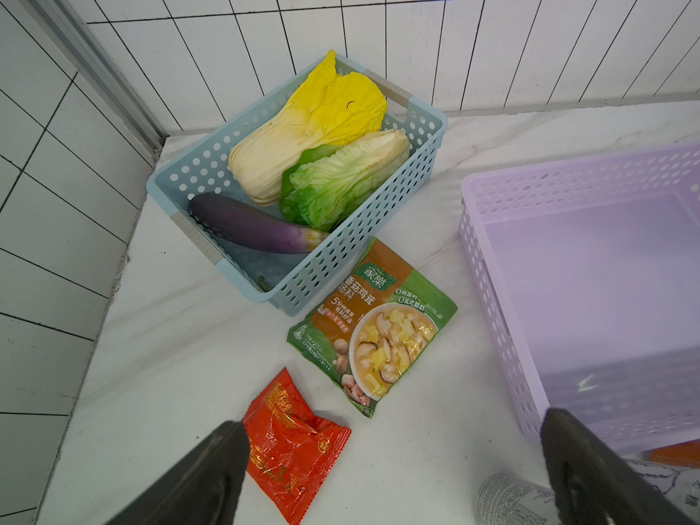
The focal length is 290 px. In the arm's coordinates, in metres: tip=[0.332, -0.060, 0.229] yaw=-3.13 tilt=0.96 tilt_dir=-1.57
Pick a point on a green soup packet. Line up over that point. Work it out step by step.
Green soup packet: pixel (375, 327)
Spot straight below the gripper: (375, 430)
Gap right in the image ≈ 0.001 m
Gap up in the image ≈ 0.093 m
Image right, in the arm's axes = (cos(yaw), sin(yaw)) = (cos(-3.13), sin(-3.13)) = (-1.000, -0.012)
Image up, in the arm's axes = (-sin(yaw), cos(yaw)) = (0.012, -1.000)
Move = gap right × image right + gap up × image up = 0.001 × (-1.000, -0.012) + 0.093 × (0.012, -1.000) = (0.000, -0.093) m
New position = tip + move = (0.332, -0.060) + (0.000, -0.093) = (0.332, -0.153) m
Length of the move = √(0.000² + (-0.093)²) = 0.093 m
Lined up already (within 0.02 m)? 0.093 ≥ 0.02, so no
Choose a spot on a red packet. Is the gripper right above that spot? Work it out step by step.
Red packet: pixel (293, 449)
Spot straight below the gripper: (375, 430)
Gap right in the image ≈ -0.074 m
Gap up in the image ≈ -0.013 m
Image right, in the arm's axes = (cos(yaw), sin(yaw)) = (cos(-3.13), sin(-3.13)) = (-1.000, -0.012)
Image up, in the arm's axes = (-sin(yaw), cos(yaw)) = (0.012, -1.000)
Move = gap right × image right + gap up × image up = -0.074 × (-1.000, -0.012) + (-0.013) × (0.012, -1.000) = (0.074, 0.014) m
New position = tip + move = (0.332, -0.060) + (0.074, 0.014) = (0.406, -0.046) m
Length of the move = √(0.074² + 0.014²) = 0.075 m
Lined up (within 0.02 m)? 0.075 ≥ 0.02, so no
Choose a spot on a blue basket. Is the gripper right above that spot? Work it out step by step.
Blue basket: pixel (350, 250)
Spot straight below the gripper: (375, 430)
Gap right in the image ≈ -0.028 m
Gap up in the image ≈ 0.177 m
Image right, in the arm's axes = (cos(yaw), sin(yaw)) = (cos(-3.13), sin(-3.13)) = (-1.000, -0.012)
Image up, in the arm's axes = (-sin(yaw), cos(yaw)) = (0.012, -1.000)
Move = gap right × image right + gap up × image up = -0.028 × (-1.000, -0.012) + 0.177 × (0.012, -1.000) = (0.030, -0.177) m
New position = tip + move = (0.332, -0.060) + (0.030, -0.177) = (0.362, -0.237) m
Length of the move = √(0.030² + (-0.177)²) = 0.180 m
Lined up (within 0.02 m)? 0.180 ≥ 0.02, so no
